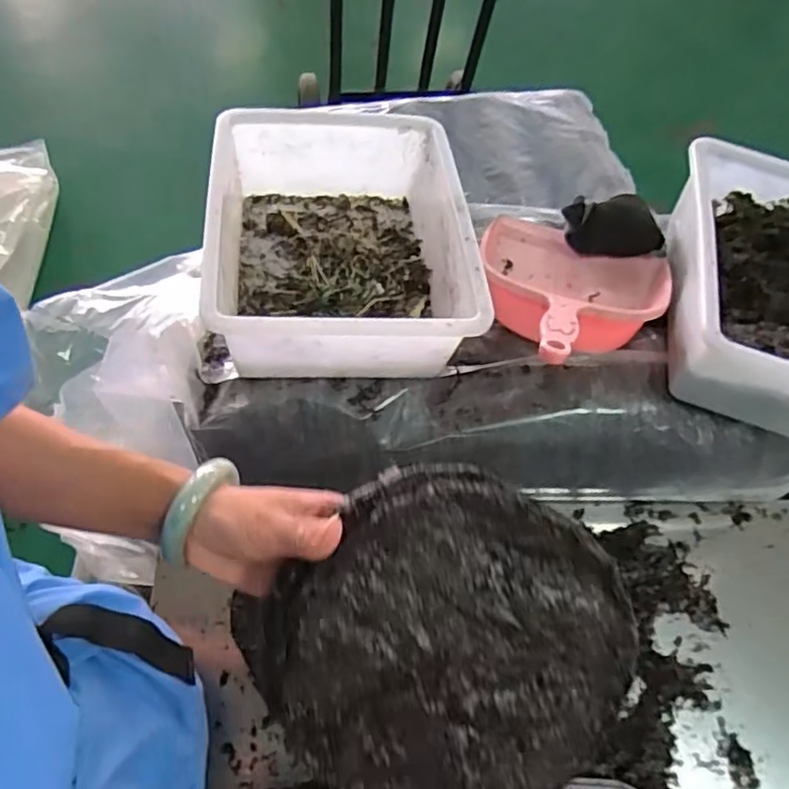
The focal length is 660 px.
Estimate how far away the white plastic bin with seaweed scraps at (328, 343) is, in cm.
74.1
